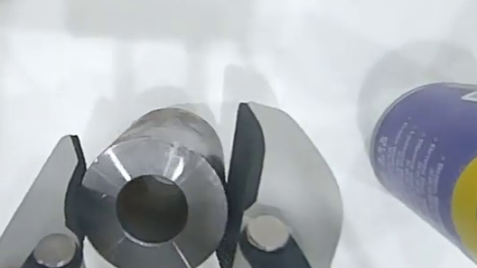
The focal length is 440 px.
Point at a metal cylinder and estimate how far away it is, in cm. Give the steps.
Position in the image: (152, 208)
Edge pixels: (82, 200), (223, 187)
Span in the image = √((223 - 82)² + (200 - 187)²) = 142 px
Real span ≈ 3.1 cm
Distance = focal length × real span / span in the image = 440 × 3.1 / 142 = 9.6 cm
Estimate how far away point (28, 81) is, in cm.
16.8
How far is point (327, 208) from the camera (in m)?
0.095
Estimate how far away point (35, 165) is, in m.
0.173
